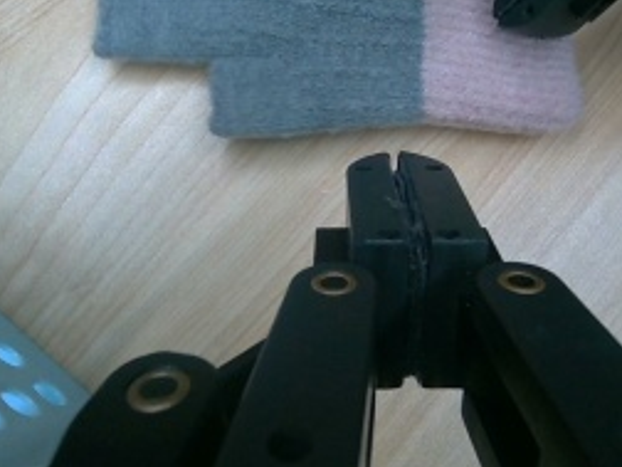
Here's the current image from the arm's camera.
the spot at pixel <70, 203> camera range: 0.173 metres
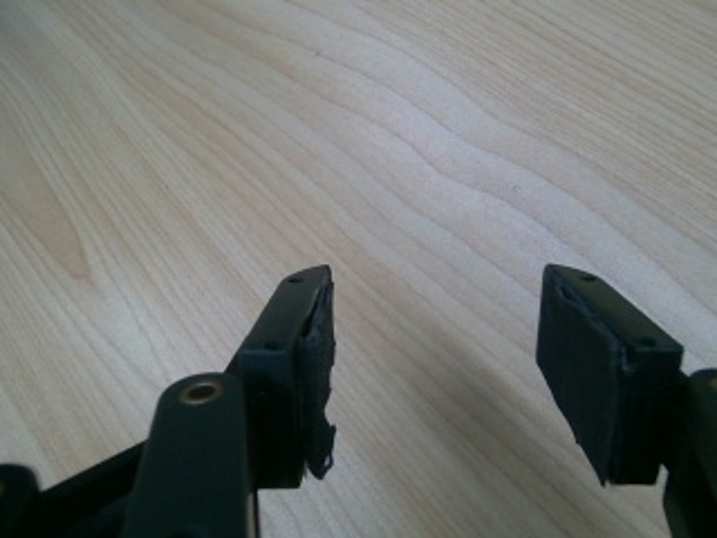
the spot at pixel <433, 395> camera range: 0.134 metres
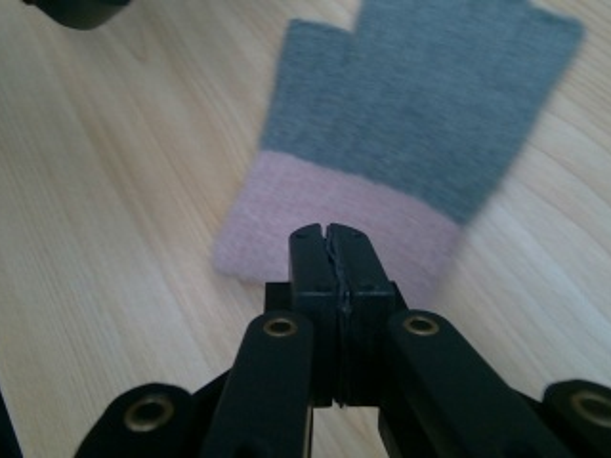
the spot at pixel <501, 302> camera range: 0.152 metres
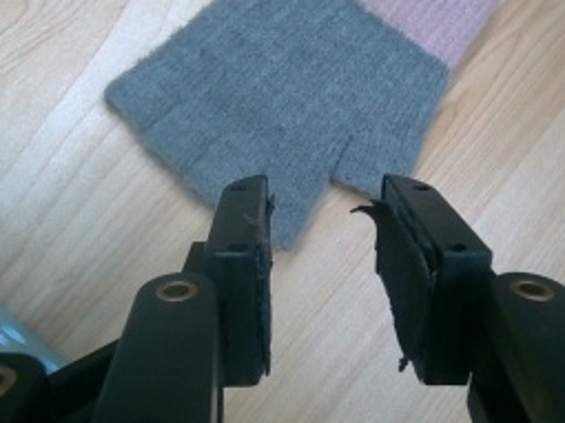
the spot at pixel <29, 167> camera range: 0.180 metres
